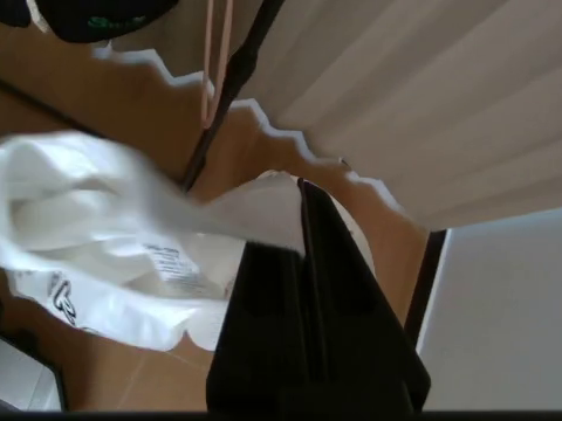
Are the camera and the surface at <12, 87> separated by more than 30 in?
Yes.
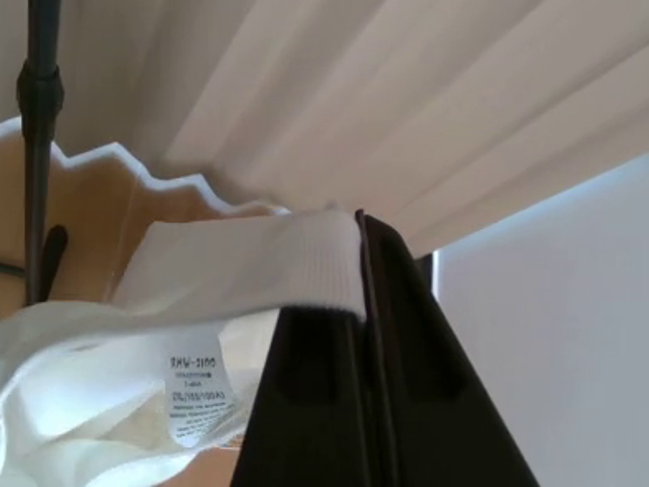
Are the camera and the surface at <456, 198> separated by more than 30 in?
Yes.
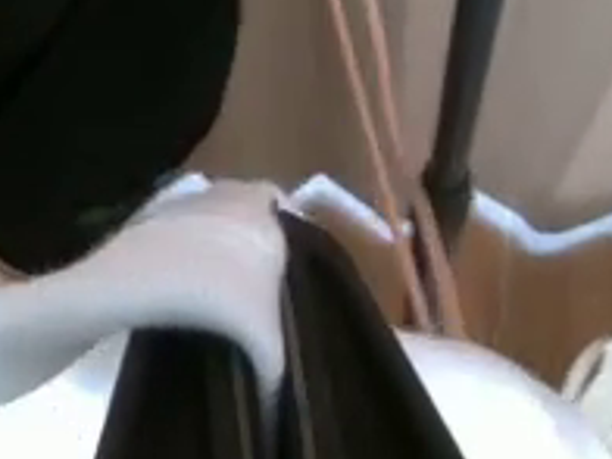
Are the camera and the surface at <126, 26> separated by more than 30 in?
No.
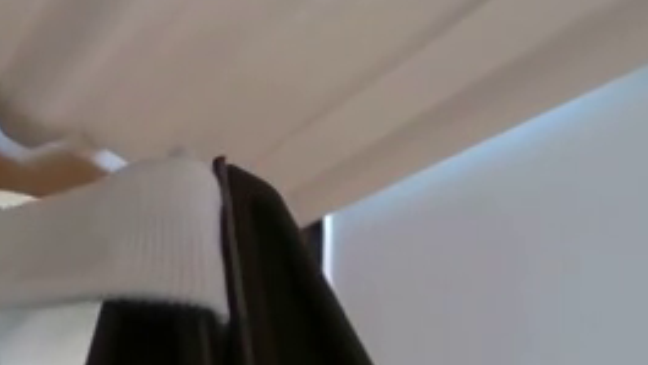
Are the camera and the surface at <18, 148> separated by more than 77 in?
No.
